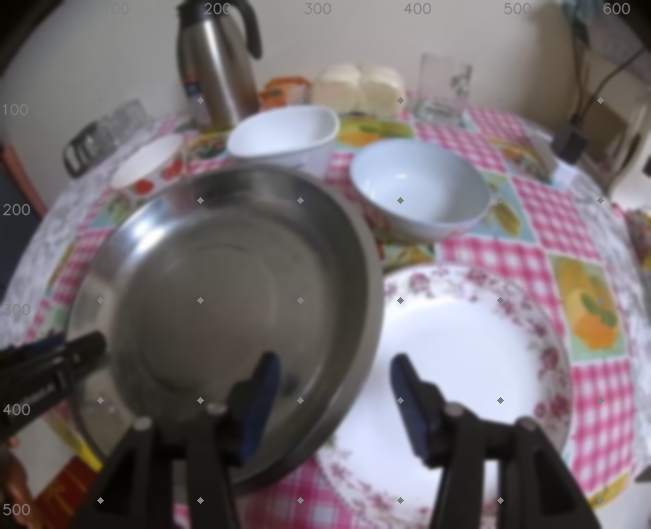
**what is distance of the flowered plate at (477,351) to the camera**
roughly 155 mm

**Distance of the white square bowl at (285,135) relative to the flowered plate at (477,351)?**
roughly 299 mm

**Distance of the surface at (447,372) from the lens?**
roughly 151 mm

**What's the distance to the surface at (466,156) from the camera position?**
roughly 298 mm

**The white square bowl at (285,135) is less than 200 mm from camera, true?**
no

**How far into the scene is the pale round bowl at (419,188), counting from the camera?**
roughly 232 mm

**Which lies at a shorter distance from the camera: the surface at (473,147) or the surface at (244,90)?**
the surface at (473,147)

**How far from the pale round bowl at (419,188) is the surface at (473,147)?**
roughly 183 mm

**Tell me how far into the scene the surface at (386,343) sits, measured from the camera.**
roughly 164 mm

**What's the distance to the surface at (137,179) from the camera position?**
roughly 288 mm

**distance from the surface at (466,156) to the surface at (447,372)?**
roughly 285 mm

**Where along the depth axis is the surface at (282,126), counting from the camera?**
roughly 282 mm

